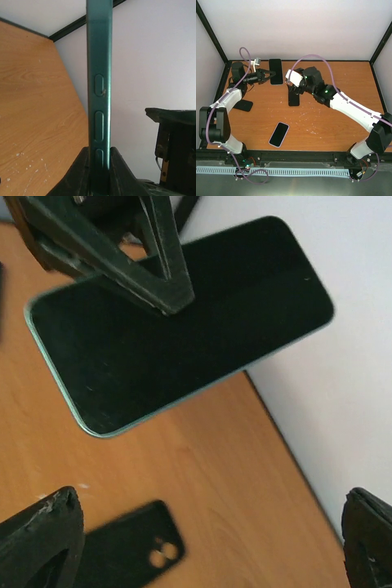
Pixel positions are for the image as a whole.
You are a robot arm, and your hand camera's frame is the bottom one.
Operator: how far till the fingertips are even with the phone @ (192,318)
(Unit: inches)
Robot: 3.1
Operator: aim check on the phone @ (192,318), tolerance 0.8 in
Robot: No.
